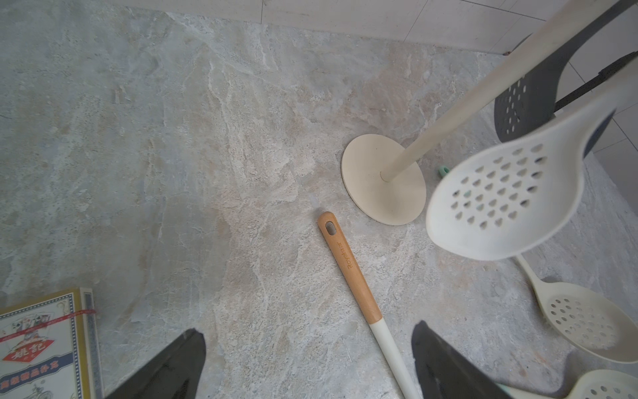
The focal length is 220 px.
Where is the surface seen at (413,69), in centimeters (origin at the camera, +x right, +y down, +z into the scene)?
(20.9, -26.2, 44.9)

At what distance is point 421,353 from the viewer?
85 millimetres

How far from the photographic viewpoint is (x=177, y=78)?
28.4 centimetres

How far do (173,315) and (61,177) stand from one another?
0.533ft

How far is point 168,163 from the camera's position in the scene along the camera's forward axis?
0.801 feet

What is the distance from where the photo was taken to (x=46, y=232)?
19.3 centimetres

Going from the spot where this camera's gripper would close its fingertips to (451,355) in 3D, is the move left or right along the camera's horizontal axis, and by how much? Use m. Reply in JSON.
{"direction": "right", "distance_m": 0.045}

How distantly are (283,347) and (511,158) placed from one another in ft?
0.790

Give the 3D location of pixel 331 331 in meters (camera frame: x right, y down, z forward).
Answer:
(0.022, 0.120, 0.233)

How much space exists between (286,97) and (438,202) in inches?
9.75

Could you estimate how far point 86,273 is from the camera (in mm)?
191

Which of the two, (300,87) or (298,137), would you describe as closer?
(298,137)

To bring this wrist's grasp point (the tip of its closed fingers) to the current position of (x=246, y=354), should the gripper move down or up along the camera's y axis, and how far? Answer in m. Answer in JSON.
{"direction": "down", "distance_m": 0.074}

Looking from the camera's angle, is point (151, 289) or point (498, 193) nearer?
point (498, 193)

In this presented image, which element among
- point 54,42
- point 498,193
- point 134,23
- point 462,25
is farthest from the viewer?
point 462,25

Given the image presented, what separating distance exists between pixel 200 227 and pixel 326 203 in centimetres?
14.6

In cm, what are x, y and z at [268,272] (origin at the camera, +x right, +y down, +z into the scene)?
(-4.4, 6.3, 23.4)

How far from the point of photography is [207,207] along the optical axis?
23.9 cm

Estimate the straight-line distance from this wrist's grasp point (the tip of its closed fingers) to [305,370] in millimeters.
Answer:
151

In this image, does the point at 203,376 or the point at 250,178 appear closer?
the point at 203,376

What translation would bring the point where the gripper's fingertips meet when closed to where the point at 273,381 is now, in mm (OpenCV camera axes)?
(-34, 96, 108)

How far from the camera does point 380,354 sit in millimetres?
240

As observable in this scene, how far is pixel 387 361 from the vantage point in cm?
23.7

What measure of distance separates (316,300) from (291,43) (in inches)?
14.73

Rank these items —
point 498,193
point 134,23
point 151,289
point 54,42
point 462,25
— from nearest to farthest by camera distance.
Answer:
point 498,193 → point 151,289 → point 54,42 → point 134,23 → point 462,25

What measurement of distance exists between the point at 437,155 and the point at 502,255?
0.241 metres

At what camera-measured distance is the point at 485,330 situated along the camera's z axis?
290mm
